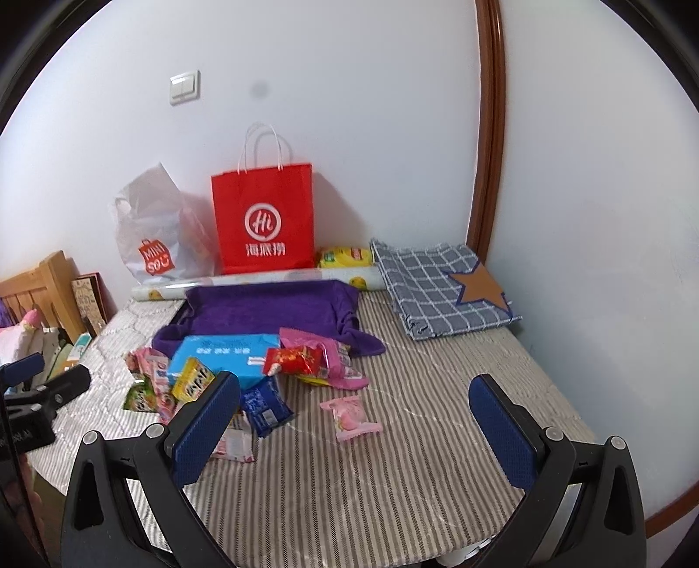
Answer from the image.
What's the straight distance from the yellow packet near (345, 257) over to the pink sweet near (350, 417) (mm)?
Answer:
About 443 millimetres.
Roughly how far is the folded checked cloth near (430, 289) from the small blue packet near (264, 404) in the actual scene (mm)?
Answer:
The distance is about 403 millimetres.
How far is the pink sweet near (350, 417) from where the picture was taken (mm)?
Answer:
282 millimetres, roughly.
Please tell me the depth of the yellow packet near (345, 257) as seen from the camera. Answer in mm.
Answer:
It's about 658 millimetres away.
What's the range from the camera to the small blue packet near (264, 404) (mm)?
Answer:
Approximately 277 millimetres.
